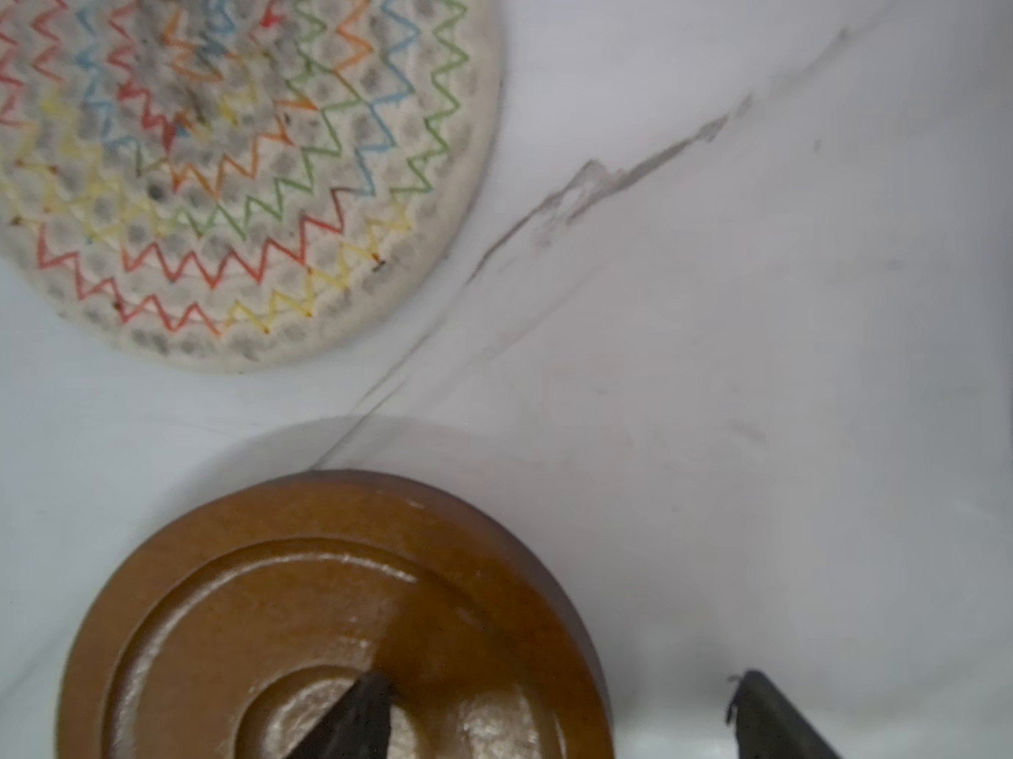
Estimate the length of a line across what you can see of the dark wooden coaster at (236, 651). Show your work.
True span: about 10.1 cm
Edges: (63, 677), (595, 677)
Apparent span = 595 - 63 = 532 px
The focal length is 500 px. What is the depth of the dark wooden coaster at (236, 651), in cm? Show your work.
Depth = focal length * true span / apparent span = 500 * 10.1 / 532 = 9.5 cm
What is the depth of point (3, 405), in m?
0.102
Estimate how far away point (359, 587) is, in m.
0.091
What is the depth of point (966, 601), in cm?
9.6
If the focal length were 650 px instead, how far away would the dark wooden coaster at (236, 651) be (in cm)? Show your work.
Depth = focal length * true span / apparent span = 650 * 10.1 / 532 = 12.3 cm
